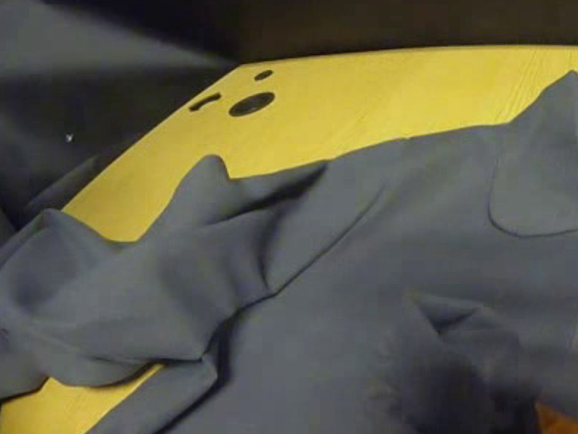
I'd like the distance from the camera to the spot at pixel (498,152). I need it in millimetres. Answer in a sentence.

The camera sees the spot at pixel (498,152) at a depth of 260 mm.

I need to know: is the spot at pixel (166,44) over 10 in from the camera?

yep

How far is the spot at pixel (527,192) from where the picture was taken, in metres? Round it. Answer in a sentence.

Seen from the camera, the spot at pixel (527,192) lies at a depth of 0.23 m.

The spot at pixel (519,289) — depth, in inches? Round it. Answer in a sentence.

Along the camera's viewing axis, the spot at pixel (519,289) is 8 in out.

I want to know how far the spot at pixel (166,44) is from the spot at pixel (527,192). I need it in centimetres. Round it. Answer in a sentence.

The Euclidean distance from the spot at pixel (166,44) to the spot at pixel (527,192) measures 56 cm.

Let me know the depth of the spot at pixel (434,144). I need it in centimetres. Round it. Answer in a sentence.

The distance from the camera to the spot at pixel (434,144) is 29 cm.

